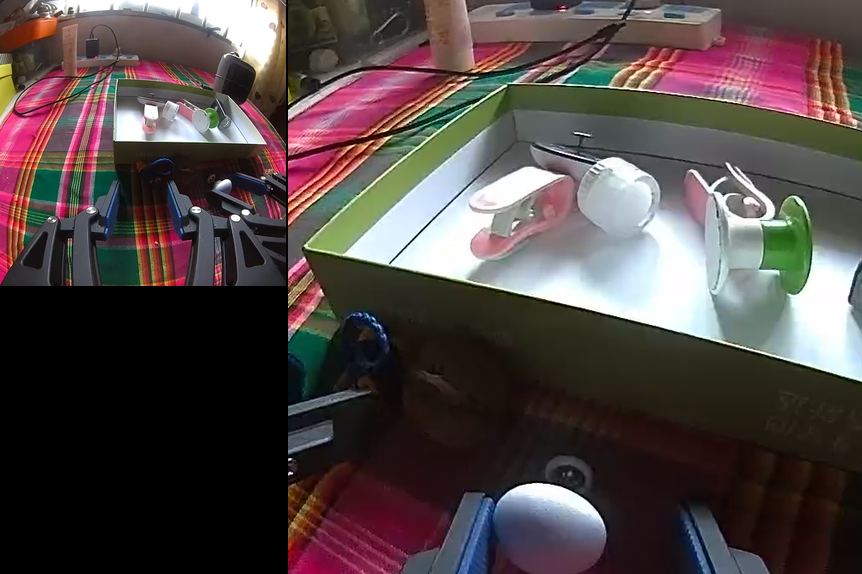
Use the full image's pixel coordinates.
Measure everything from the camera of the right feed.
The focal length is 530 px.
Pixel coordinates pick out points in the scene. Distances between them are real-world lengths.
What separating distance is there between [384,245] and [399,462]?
94mm

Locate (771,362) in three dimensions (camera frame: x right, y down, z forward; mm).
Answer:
(43, 16, 110)

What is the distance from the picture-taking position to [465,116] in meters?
0.232

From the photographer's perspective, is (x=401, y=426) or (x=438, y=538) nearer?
(x=438, y=538)

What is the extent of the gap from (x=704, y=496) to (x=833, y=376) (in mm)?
46

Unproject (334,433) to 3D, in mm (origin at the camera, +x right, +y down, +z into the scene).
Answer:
(-62, 36, 122)

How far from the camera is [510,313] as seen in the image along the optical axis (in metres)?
0.137

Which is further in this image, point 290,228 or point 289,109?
point 289,109

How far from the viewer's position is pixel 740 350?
0.111 m

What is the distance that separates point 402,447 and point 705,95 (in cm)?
27.3

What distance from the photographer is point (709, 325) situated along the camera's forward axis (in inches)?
6.54

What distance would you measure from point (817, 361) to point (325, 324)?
17.5 cm

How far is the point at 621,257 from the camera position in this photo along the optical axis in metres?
0.195

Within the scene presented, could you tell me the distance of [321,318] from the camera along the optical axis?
0.190 m

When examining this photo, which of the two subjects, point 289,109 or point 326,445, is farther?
point 289,109

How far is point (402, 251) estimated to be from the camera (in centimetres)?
21.1

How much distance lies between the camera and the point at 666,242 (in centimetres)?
20.0
